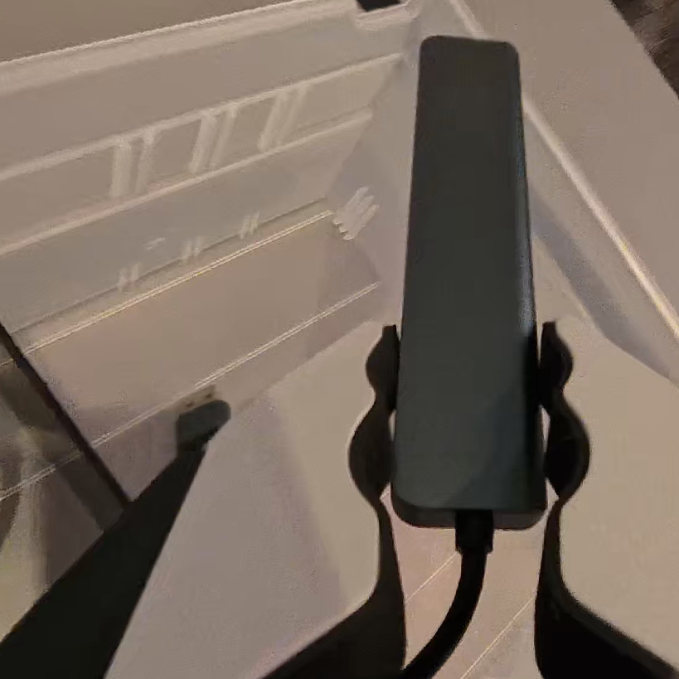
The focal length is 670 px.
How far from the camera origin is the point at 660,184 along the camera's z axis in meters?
0.362

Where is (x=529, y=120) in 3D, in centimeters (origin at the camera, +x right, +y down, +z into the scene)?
(5.7, -6.3, 18.9)

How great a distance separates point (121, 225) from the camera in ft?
0.677

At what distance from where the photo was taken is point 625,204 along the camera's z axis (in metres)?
0.345

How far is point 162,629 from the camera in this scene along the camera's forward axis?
74 mm

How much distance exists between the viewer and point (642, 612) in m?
0.065

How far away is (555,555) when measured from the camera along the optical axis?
0.073m

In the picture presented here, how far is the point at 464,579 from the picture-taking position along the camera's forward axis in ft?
0.378

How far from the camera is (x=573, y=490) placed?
0.275 feet

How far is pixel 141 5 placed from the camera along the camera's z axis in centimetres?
28.4
